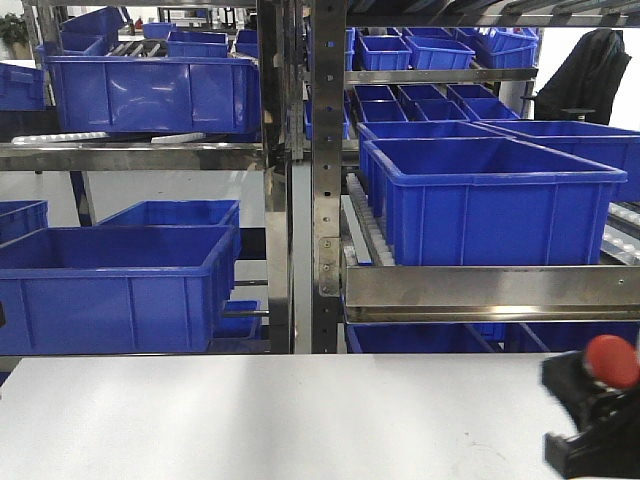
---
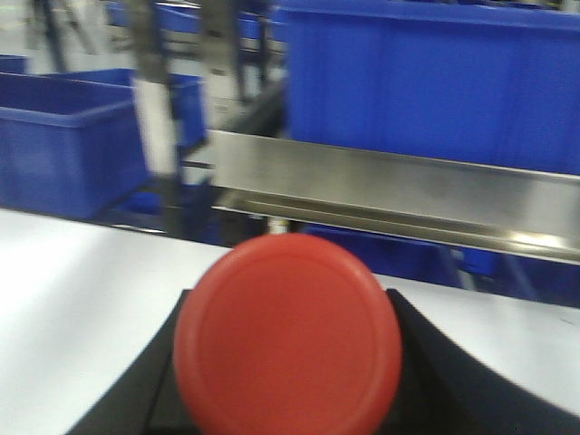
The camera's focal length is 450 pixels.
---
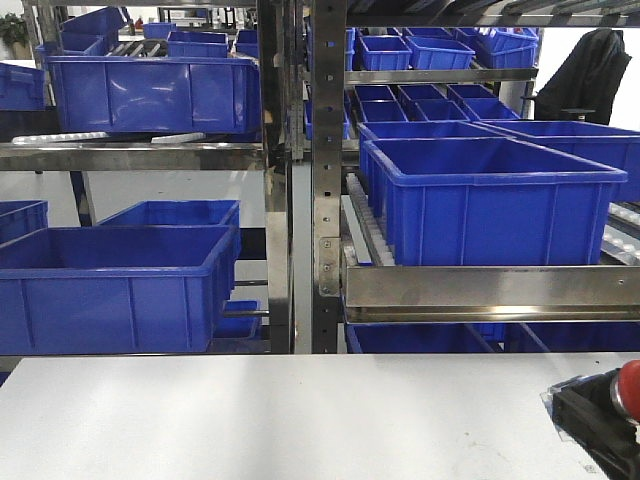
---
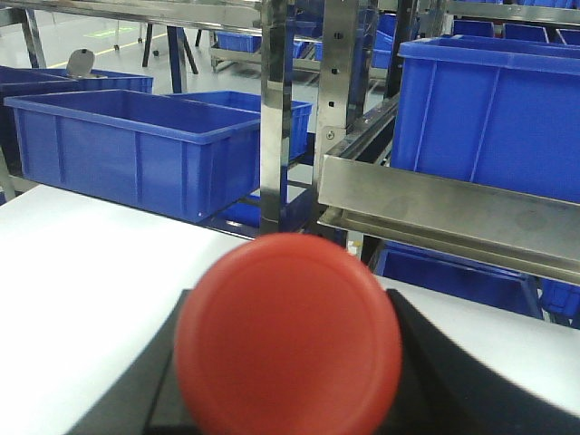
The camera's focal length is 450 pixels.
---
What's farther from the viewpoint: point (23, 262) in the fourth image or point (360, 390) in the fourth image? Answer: Looks like point (23, 262) in the fourth image.
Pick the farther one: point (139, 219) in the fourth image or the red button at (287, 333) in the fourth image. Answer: I'd go with point (139, 219) in the fourth image.
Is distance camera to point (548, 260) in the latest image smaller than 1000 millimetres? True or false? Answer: true
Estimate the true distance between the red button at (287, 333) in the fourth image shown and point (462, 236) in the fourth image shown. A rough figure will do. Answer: Straight line: 521 millimetres.
